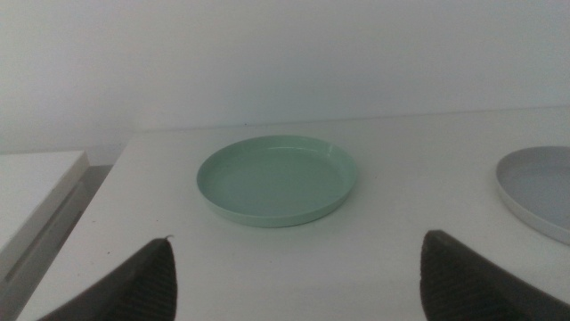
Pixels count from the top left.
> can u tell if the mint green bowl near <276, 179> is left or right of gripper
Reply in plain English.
Pretty sure it's left.
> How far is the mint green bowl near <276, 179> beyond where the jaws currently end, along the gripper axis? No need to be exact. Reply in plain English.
I'd say 343 mm.
